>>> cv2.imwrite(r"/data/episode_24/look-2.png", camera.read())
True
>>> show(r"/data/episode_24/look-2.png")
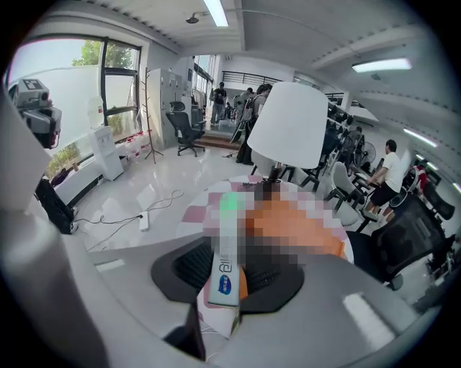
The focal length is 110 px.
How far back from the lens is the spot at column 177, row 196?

About 1.30 m.

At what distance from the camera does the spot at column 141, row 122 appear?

About 2.07 m.

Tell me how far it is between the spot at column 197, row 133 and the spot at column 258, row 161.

About 1.61 m.

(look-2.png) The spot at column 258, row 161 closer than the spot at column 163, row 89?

Yes.

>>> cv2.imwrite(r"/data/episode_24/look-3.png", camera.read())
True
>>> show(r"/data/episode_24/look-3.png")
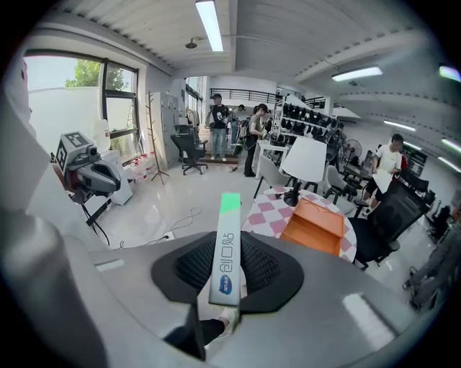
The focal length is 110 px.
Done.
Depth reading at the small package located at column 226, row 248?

About 0.09 m.

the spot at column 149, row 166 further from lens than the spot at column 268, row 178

Yes.

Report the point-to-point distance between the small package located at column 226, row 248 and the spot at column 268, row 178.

About 1.35 m.

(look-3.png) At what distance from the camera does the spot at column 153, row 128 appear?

About 2.09 m.

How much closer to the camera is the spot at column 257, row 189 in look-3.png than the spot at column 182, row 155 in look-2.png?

0.57 m.

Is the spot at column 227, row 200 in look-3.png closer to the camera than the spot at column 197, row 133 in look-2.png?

Yes.

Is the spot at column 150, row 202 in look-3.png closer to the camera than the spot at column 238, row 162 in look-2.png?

Yes.

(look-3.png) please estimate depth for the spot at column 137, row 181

About 1.76 m.

